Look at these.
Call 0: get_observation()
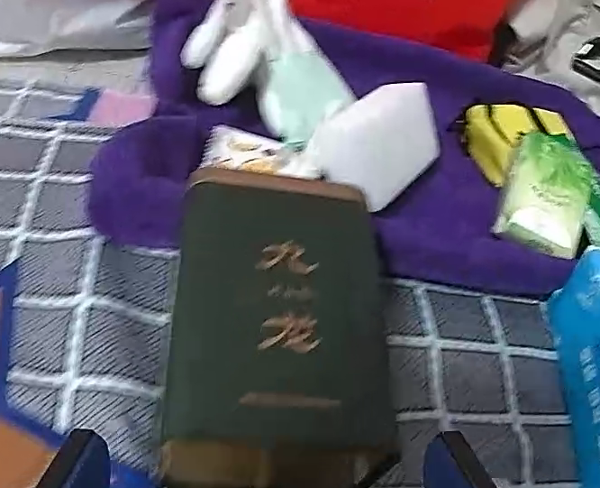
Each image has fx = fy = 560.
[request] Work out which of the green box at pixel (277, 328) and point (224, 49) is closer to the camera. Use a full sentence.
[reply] Between the green box at pixel (277, 328) and point (224, 49), the one closer to the camera is the green box at pixel (277, 328).
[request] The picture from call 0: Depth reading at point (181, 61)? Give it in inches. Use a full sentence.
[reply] Point (181, 61) lies at roughly 13.1 in from the camera.
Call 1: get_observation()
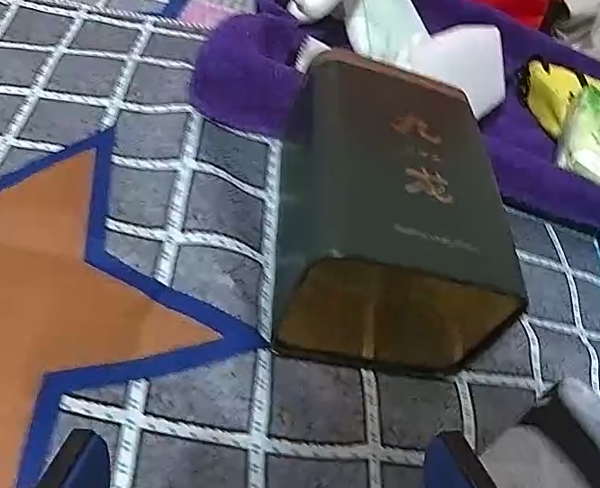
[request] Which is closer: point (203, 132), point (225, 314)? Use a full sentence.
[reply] Between point (225, 314) and point (203, 132), the nearer to the camera turns out to be point (225, 314).
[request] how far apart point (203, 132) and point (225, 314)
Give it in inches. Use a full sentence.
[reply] The distance separating point (203, 132) and point (225, 314) is roughly 3.9 in.
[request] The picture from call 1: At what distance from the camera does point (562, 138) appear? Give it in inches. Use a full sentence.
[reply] Looking through the camera, point (562, 138) is about 13.3 in away.
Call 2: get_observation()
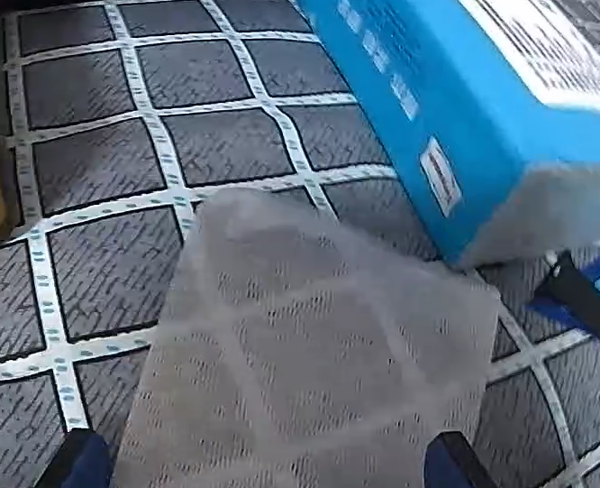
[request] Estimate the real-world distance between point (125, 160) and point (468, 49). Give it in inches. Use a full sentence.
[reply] From point (125, 160) to point (468, 49) it is 4.2 in.
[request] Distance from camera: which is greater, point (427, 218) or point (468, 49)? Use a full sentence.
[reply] For point (427, 218) versus point (468, 49), the deeper object is point (427, 218).
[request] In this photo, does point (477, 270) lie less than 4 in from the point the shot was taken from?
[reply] No.
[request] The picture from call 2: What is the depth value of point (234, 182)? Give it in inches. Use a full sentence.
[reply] The photo places point (234, 182) at a depth of 6.6 in.
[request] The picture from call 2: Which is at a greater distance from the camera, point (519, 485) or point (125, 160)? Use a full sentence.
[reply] Given point (519, 485) and point (125, 160), the farther one from the lens is point (125, 160).
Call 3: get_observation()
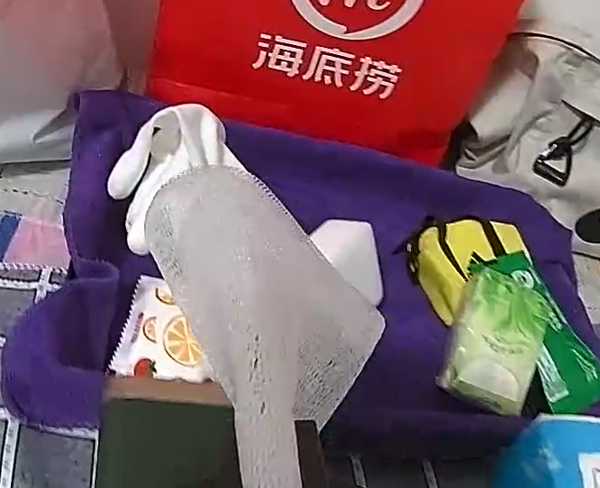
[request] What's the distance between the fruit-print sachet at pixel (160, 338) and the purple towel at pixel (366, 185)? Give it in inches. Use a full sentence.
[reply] Taking depth into account, the fruit-print sachet at pixel (160, 338) and the purple towel at pixel (366, 185) are 7.7 in apart.
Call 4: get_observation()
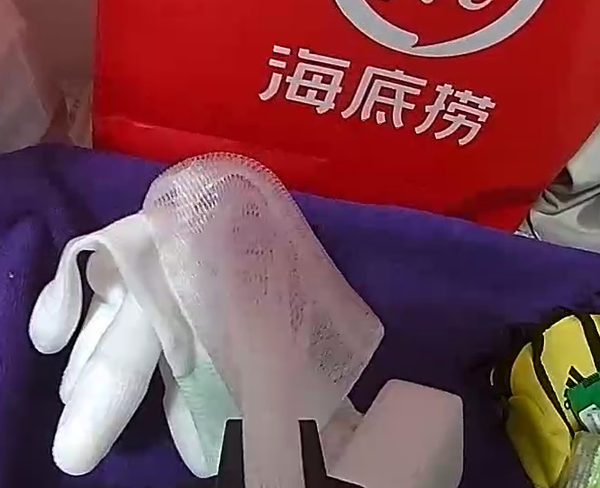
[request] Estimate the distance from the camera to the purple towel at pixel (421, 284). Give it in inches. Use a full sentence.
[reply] The photo places the purple towel at pixel (421, 284) at a depth of 10.5 in.
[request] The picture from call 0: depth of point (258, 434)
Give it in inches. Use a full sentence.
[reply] The distance from the camera to point (258, 434) is 6.2 in.
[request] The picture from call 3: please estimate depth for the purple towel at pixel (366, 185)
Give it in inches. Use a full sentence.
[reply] The depth of the purple towel at pixel (366, 185) is 15.6 in.
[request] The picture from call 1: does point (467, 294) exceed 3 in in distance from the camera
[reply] Yes.
